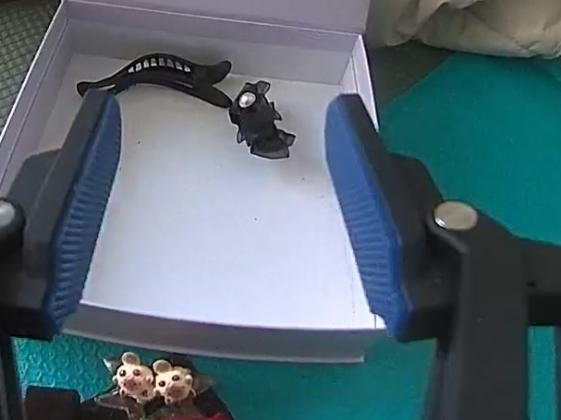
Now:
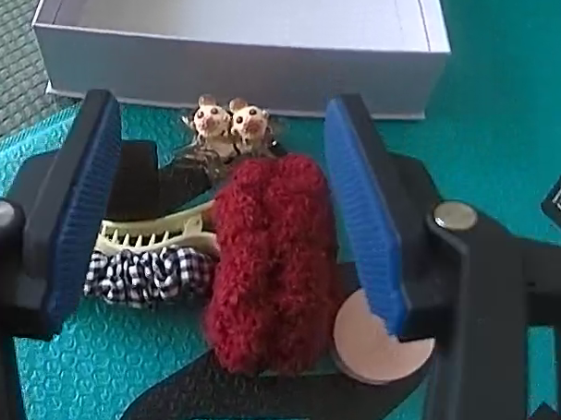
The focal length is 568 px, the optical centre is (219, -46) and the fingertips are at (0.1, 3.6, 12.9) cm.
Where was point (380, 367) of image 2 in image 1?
out of view
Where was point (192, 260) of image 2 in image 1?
out of view
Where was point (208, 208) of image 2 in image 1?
out of view
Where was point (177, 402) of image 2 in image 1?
out of view
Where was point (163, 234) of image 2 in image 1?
out of view
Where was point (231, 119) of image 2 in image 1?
[154, 381]
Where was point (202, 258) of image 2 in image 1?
out of view
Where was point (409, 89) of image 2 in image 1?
[348, 344]
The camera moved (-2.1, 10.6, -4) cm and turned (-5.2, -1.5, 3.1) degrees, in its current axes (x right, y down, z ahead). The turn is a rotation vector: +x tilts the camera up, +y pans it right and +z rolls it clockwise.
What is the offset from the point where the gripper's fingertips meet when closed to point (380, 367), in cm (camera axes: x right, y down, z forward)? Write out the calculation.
Match in image 1: out of view, so can't triangulate
Depth ~ 19.6 cm
Right of the camera ~ 7.2 cm
Down from the camera ~ 18.4 cm
Offset = (right, down, depth) - fingertips = (7.2, 18.4, 19.6) - (0.1, 3.6, 12.9) = (7.1, 14.8, 6.7) cm
Is that point where the fingertips would close? no
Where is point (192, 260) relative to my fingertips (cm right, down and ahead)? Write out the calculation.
Match in image 1: out of view, so can't triangulate
Depth ~ 22.6 cm
Right of the camera ~ -1.2 cm
Down from the camera ~ 13.6 cm
Offset = (right, down, depth) - fingertips = (-1.2, 13.6, 22.6) - (0.1, 3.6, 12.9) = (-1.3, 10.0, 9.7) cm
Is that point where the fingertips would close? no
